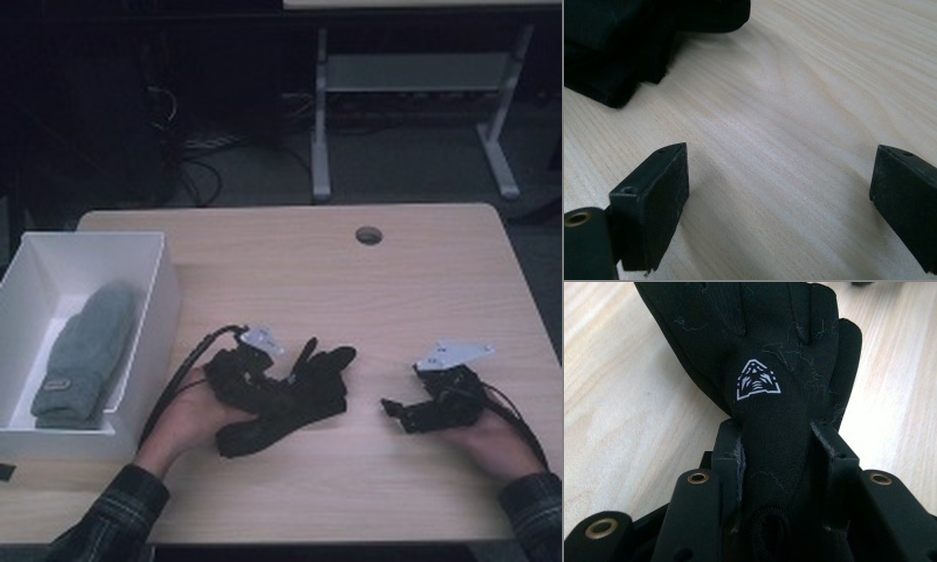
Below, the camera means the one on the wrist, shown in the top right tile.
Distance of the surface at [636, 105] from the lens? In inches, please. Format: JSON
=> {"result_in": 5.0}
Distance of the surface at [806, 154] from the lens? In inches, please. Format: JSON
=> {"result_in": 4.5}
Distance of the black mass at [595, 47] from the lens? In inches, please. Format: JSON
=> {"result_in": 4.6}
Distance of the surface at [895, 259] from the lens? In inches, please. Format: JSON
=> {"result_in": 3.6}
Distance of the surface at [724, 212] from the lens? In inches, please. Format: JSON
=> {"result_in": 4.0}
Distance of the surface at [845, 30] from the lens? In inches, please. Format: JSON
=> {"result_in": 6.1}
